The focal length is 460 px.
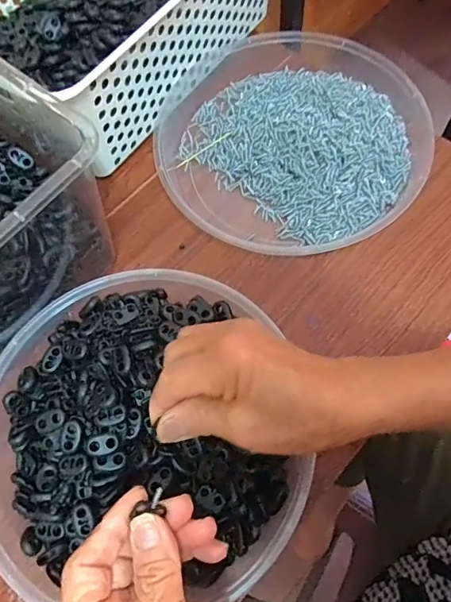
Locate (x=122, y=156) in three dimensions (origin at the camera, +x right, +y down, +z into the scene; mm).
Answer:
(-97, -136, 434)

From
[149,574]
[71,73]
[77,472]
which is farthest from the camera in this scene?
[71,73]

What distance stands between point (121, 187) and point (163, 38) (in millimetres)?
132

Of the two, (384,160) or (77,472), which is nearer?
(77,472)

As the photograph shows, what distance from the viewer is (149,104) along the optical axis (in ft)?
1.394

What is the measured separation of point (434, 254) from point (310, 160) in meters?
0.134

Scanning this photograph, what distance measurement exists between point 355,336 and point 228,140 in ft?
0.711

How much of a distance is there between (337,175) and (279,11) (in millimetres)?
620

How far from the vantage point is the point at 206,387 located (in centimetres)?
23.5

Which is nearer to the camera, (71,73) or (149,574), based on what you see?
(149,574)

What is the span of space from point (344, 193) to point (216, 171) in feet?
0.396

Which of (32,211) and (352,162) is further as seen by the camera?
(352,162)

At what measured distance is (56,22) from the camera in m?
0.403

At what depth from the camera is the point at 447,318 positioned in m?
0.369

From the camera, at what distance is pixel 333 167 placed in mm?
397

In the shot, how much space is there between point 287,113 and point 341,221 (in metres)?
0.112

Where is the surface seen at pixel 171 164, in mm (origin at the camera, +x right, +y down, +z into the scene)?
(-52, -129, 438)

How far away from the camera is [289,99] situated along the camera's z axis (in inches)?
16.82

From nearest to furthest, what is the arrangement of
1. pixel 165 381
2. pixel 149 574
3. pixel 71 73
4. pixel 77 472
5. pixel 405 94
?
1. pixel 149 574
2. pixel 165 381
3. pixel 77 472
4. pixel 71 73
5. pixel 405 94

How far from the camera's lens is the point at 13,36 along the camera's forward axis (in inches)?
16.72

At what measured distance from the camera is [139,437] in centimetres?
30.2

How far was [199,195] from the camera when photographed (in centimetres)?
42.7

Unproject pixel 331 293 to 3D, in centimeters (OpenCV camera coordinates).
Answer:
(8.8, -0.6, 38.5)
